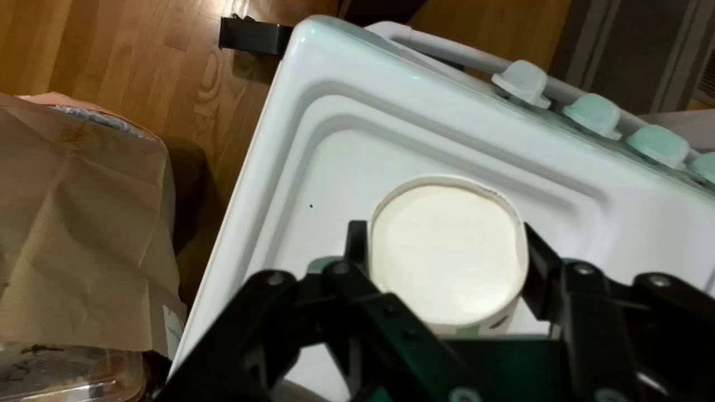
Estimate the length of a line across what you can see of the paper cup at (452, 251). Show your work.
Physical size ~ 6.2 cm
Edges: (385, 198), (516, 301)
Apparent size = sqrt((516 - 385)**2 + (301 - 198)**2) = 167 px
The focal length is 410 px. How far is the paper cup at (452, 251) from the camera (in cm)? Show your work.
Depth = focal length * physical size / apparent size = 410 * 6.2 / 167 = 15.2 cm
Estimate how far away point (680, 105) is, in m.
1.400
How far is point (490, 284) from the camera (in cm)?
14.4
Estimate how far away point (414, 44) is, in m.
0.397
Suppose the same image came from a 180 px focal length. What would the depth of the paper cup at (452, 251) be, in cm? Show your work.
Depth = focal length * physical size / apparent size = 180 * 6.2 / 167 = 6.7 cm
